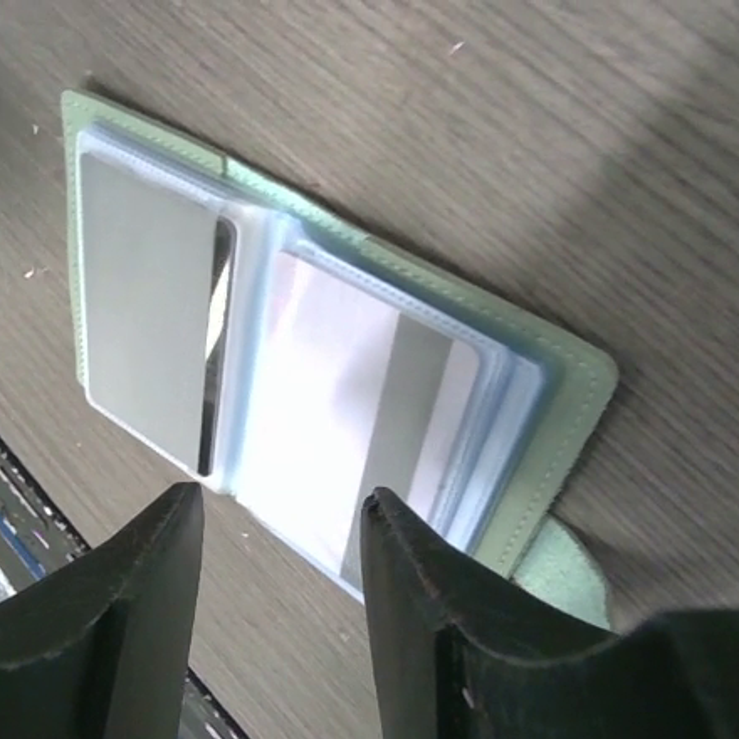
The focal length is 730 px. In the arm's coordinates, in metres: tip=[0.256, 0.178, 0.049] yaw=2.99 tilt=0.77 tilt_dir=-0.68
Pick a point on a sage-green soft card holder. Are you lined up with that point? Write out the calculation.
Sage-green soft card holder: at (580, 370)
Where the gripper would land if lowered vertically: (364, 438)
Gap right in the image ≈ 0.042 m
Gap up in the image ≈ 0.029 m
Image right, in the arm's axes = (cos(yaw), sin(yaw)) = (cos(2.99), sin(2.99)) = (-0.989, 0.151)
Image up, in the arm's axes = (-sin(yaw), cos(yaw)) = (-0.151, -0.989)
Move = gap right * image right + gap up * image up = 0.042 * (-0.989, 0.151) + 0.029 * (-0.151, -0.989) = (-0.046, -0.022) m
New position = tip + move = (0.256, 0.178) + (-0.046, -0.022) = (0.210, 0.156) m
Length of the move = sqrt((-0.046)^2 + (-0.022)^2) = 0.051 m
Lined up (within 0.02 m)? 0.051 >= 0.02, so no
